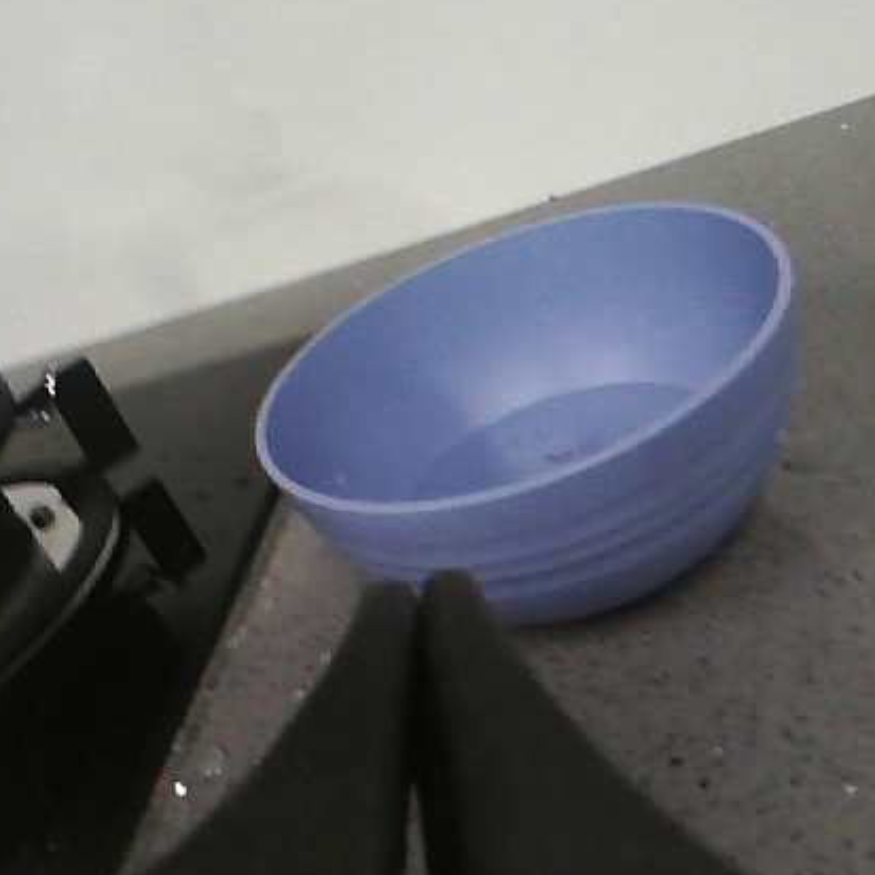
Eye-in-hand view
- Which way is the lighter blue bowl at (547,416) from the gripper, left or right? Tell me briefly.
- For the lighter blue bowl, it's right.
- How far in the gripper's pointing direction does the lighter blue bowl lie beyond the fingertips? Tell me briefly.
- 8.7 inches more.
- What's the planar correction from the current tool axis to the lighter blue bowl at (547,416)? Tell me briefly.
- Go 1.7 inches right and 2.5 inches down.
